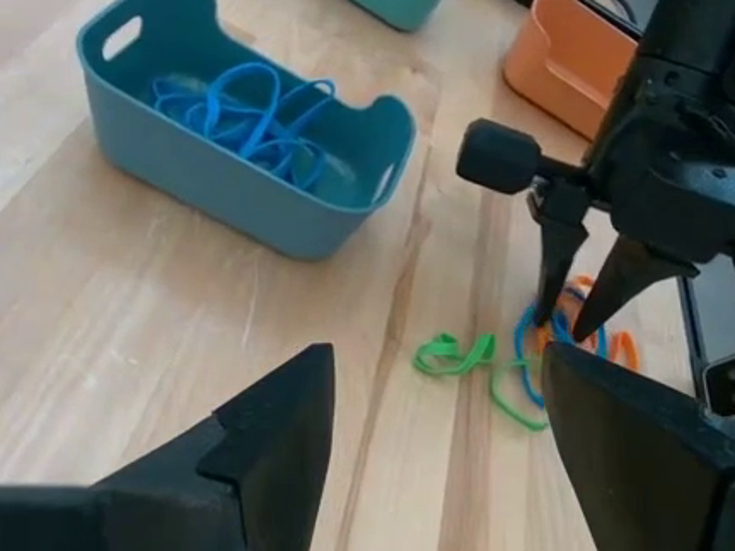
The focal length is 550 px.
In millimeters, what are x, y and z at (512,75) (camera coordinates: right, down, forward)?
(127, -175, 480)

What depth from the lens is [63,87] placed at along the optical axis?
0.296m

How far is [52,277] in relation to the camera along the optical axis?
0.242 metres

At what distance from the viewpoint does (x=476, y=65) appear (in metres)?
0.486

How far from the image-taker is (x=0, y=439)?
20.4 centimetres

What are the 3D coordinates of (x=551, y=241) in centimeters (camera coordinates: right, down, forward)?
(10.0, -1.9, 29.6)

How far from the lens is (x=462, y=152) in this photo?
279 millimetres

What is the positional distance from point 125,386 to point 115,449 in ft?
0.085

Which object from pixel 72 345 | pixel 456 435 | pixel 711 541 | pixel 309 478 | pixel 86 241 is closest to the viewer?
pixel 711 541

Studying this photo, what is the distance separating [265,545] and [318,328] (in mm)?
214

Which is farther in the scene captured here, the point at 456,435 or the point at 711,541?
the point at 456,435

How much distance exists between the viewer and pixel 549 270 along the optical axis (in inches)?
12.10

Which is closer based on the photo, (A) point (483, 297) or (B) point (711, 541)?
(B) point (711, 541)

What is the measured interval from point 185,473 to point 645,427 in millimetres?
56

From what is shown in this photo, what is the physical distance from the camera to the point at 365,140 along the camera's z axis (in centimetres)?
32.7

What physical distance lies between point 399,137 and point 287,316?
0.116 m

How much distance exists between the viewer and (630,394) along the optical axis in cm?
7.8

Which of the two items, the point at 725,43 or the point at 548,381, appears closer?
the point at 548,381

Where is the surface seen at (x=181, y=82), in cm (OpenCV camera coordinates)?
(-10.7, -11.1, 32.2)

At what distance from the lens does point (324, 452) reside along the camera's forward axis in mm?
98

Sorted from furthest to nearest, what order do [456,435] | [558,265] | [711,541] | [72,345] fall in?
[558,265] > [456,435] > [72,345] > [711,541]

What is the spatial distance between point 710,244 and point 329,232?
170 millimetres

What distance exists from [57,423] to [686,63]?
1.012 feet
